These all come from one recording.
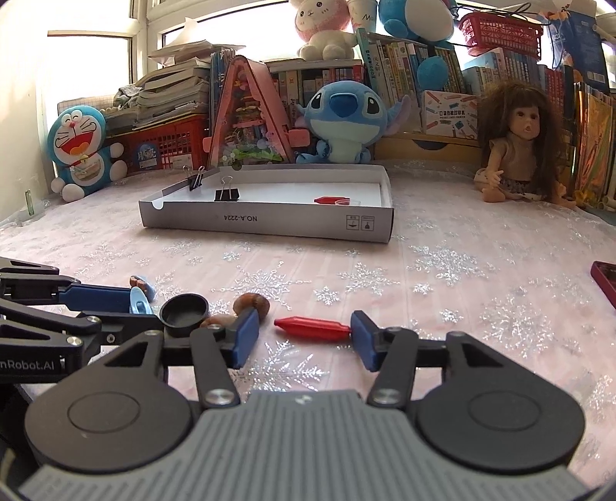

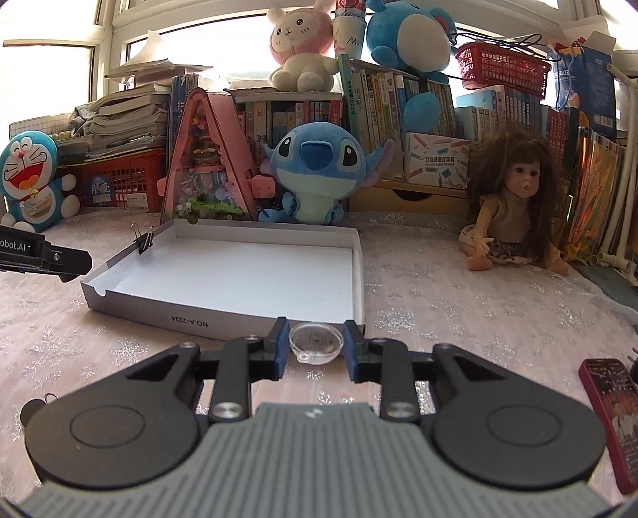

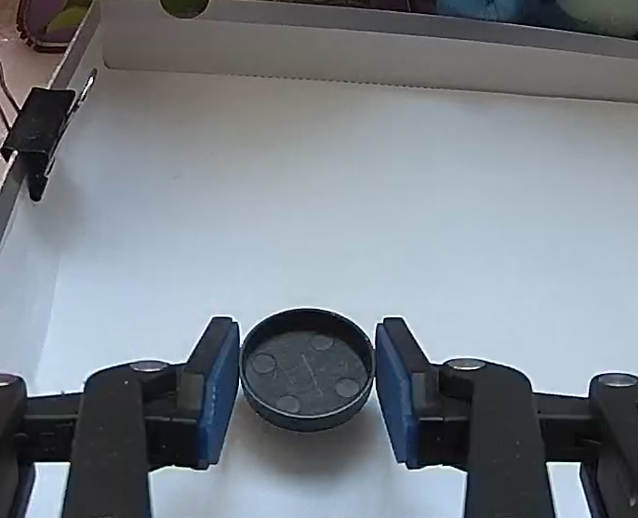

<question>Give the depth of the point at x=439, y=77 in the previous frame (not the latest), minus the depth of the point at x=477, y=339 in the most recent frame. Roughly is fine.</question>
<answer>0.32 meters</answer>
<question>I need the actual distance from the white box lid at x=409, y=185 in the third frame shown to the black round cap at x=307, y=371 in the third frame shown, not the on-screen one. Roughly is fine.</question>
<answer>~0.10 meters</answer>
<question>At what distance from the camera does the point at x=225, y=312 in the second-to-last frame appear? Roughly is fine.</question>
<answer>~0.24 meters</answer>
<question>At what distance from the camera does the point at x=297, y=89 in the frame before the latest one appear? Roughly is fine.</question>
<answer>~0.53 meters</answer>
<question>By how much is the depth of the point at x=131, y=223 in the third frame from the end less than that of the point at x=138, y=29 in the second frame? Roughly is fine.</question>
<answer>0.25 meters</answer>
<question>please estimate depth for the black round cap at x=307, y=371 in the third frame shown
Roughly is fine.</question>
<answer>~0.17 meters</answer>
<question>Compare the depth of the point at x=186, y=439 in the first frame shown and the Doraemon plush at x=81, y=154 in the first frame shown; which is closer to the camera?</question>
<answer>the point at x=186, y=439 in the first frame shown</answer>
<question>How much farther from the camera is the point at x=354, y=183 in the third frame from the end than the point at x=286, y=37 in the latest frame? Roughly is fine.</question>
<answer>0.19 meters</answer>
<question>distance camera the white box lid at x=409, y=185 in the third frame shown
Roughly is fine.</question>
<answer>~0.25 meters</answer>
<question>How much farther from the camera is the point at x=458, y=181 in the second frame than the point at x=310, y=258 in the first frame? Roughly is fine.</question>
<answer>0.26 meters</answer>
